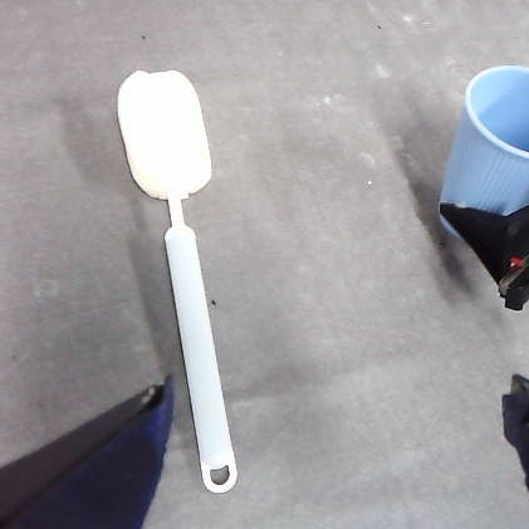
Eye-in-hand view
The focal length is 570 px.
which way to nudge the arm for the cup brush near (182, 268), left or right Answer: Left, judging by the image.
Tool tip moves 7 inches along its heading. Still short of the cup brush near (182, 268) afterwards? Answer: Yes
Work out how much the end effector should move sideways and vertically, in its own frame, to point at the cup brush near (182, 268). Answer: The gripper should go 4.0 inches to the left and 1.8 inches down.
